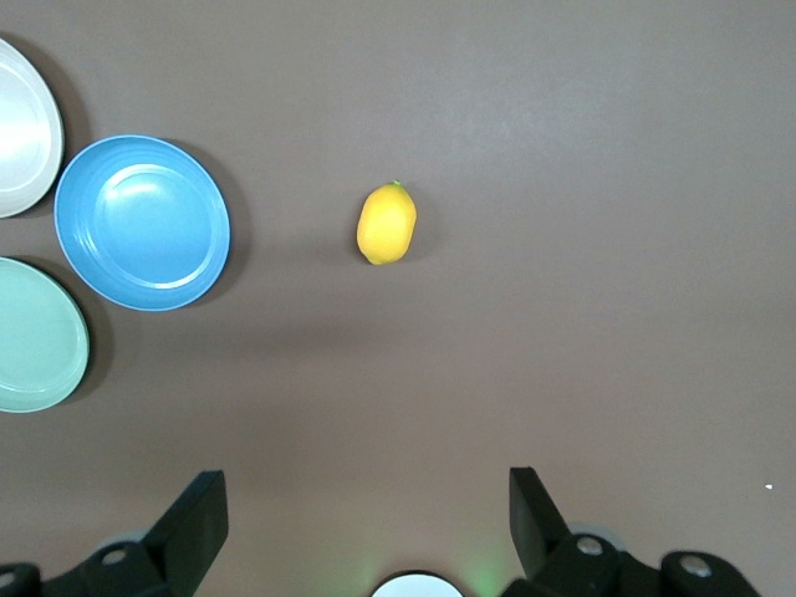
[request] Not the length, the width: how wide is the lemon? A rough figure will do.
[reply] 0.06m
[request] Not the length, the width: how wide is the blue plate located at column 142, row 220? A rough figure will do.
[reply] 0.20m
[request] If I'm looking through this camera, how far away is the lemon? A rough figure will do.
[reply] 0.50m
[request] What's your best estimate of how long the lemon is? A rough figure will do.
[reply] 0.09m
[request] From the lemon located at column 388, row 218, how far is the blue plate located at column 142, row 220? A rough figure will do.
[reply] 0.29m
